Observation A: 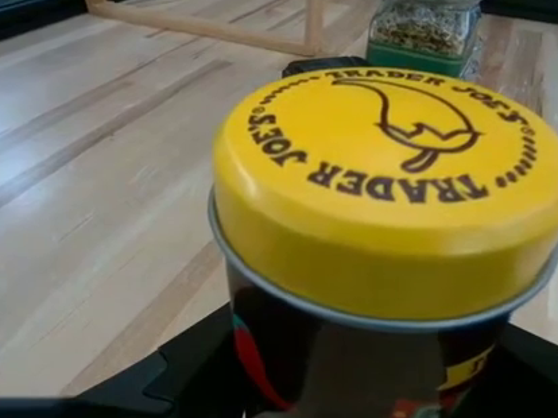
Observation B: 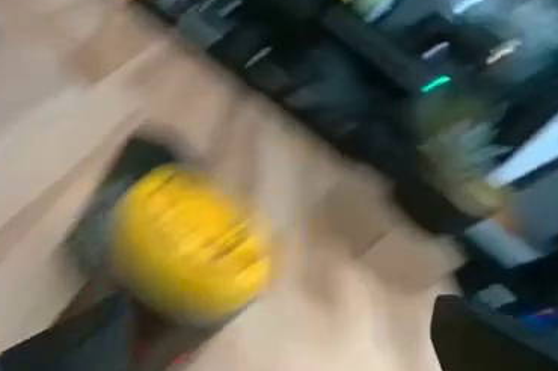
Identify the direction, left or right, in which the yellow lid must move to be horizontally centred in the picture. right
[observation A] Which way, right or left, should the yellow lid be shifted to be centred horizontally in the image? left
